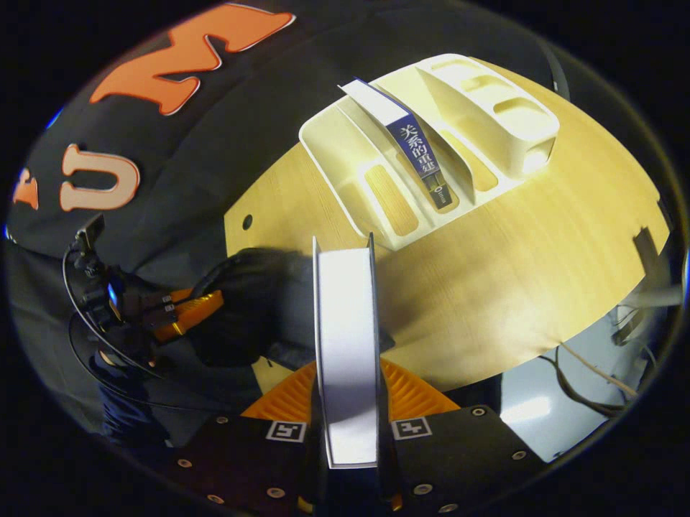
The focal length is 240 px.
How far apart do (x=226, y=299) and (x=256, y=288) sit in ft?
0.23

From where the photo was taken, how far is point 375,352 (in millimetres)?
123

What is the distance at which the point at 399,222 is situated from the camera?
432mm

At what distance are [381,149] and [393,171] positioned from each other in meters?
0.07

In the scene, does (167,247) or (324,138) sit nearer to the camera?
(324,138)

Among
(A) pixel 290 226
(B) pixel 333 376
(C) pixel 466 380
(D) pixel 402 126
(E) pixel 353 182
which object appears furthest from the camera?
(A) pixel 290 226

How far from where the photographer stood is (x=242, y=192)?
0.73m

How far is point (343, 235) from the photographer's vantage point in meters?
0.50

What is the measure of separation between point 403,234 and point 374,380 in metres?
0.35

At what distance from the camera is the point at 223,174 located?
596 millimetres

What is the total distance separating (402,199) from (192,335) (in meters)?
0.46

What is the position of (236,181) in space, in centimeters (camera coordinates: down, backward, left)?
(-29.0, -65.8, 35.2)

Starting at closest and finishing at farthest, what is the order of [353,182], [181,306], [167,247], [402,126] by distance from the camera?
1. [402,126]
2. [181,306]
3. [353,182]
4. [167,247]

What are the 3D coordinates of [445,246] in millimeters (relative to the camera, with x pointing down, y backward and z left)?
(-25, -386, -180)

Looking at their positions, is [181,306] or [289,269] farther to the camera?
[289,269]

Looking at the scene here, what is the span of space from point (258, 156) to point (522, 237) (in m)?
0.70

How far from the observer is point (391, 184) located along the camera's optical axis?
0.45 meters

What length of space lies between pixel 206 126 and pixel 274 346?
2.018 ft

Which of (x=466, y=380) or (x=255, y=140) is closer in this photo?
(x=466, y=380)

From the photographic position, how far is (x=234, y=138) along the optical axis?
0.48 meters

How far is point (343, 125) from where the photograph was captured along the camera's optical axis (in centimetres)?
35.4

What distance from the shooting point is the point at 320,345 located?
0.412 ft

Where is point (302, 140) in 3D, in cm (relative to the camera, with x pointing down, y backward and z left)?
(-22.7, -33.7, 7.1)
